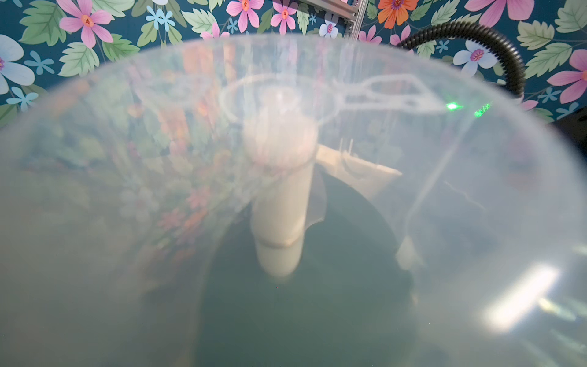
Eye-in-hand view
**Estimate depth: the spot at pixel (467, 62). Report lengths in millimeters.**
Estimated at 526 mm.

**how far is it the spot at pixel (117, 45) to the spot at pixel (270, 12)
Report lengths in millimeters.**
355 mm

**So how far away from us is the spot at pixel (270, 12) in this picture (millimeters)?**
Its depth is about 529 mm.

